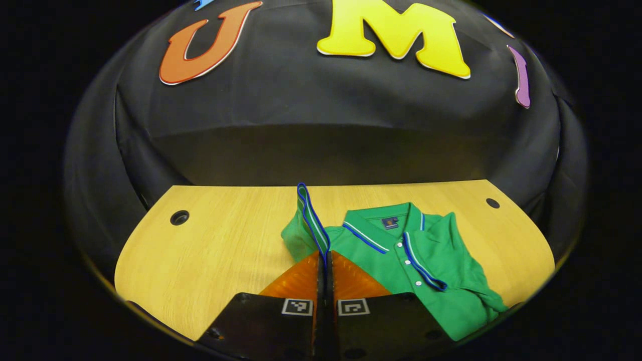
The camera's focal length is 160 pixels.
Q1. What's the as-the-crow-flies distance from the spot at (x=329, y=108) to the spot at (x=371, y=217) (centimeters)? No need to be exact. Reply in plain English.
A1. The spot at (x=329, y=108) and the spot at (x=371, y=217) sit about 22 centimeters from each other.

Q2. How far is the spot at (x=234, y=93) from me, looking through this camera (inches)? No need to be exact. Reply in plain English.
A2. Along the camera's viewing axis, the spot at (x=234, y=93) is 8 inches out.

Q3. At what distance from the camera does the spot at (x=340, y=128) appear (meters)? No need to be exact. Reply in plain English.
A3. The distance between the lens and the spot at (x=340, y=128) is 0.25 meters.

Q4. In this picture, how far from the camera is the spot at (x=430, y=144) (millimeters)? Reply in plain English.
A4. The spot at (x=430, y=144) appears at a camera distance of 291 millimeters.

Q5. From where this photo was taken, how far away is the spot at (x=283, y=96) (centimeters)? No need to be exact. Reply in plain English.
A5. From the viewpoint of this photo, the spot at (x=283, y=96) is 21 centimeters away.

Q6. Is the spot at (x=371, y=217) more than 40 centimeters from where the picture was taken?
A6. no

